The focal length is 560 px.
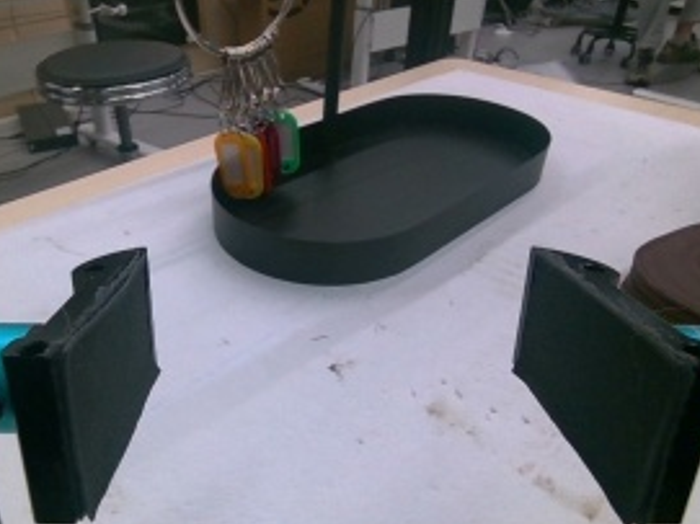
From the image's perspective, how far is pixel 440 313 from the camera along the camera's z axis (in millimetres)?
314

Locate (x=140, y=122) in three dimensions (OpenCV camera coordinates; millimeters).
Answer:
(-844, -562, 2193)

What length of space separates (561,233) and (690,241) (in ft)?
0.247

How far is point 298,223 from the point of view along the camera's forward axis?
0.383 m

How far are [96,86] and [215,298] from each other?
892mm

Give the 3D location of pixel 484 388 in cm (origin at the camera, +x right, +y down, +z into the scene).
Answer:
(6.2, 5.9, 26.9)

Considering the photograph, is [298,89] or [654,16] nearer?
[298,89]

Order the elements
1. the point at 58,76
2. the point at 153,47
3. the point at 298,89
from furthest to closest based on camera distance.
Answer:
1. the point at 298,89
2. the point at 153,47
3. the point at 58,76

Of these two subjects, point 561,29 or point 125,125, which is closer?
point 125,125

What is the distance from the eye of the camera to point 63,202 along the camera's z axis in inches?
15.34

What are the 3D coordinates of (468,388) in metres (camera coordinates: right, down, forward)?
(0.055, 0.059, 0.268)

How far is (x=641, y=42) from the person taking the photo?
2.960 meters

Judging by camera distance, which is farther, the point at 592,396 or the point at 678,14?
the point at 678,14

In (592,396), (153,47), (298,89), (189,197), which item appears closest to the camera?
(592,396)

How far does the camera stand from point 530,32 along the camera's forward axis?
3.593 meters

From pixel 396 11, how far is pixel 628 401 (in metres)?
2.414

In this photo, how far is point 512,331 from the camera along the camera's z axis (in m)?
0.305

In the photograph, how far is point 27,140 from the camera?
192.3cm

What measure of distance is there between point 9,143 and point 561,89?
2.007m

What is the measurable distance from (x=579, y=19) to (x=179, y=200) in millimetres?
3916

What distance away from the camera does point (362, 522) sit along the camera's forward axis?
8.18 inches

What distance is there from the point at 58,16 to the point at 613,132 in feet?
5.611

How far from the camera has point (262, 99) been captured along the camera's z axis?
363 millimetres
